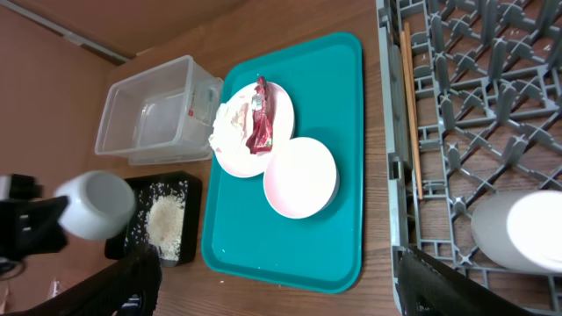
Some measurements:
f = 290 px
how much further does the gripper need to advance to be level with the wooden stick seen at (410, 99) 12.0 in.
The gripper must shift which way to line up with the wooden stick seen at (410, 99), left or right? The wooden stick seen at (410, 99)? right.
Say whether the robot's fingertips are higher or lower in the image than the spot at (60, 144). The robot's fingertips are lower in the image.
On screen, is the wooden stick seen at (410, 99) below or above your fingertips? The wooden stick seen at (410, 99) appears above the fingertips in the image.
